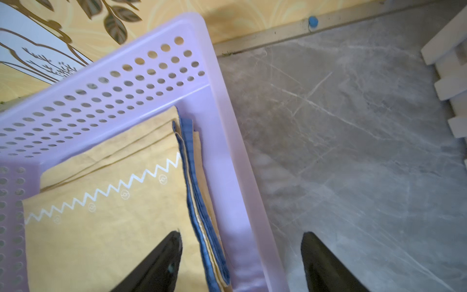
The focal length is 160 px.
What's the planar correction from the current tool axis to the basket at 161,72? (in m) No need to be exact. 0.08 metres to the left, 0.08 metres up
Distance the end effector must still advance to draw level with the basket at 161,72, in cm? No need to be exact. 13 centimetres
